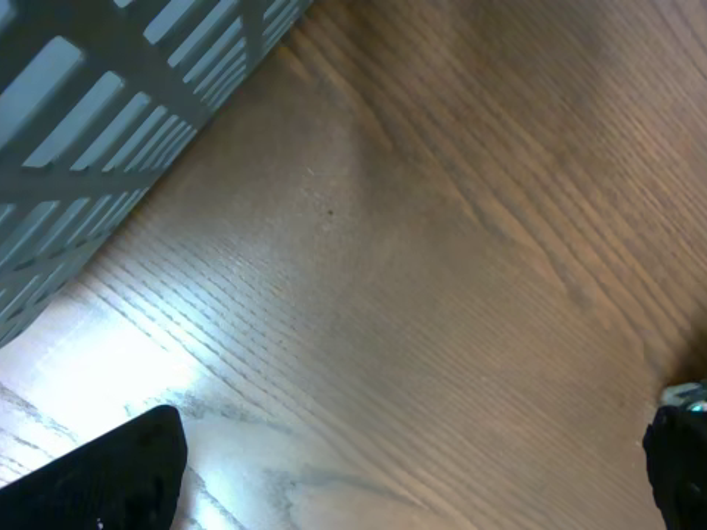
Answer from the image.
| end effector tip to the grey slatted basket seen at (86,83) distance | 11 cm |
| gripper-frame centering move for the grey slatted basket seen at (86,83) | left by 8 cm, up by 6 cm |
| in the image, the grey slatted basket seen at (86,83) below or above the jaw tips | above |
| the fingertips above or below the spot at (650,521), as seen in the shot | above |
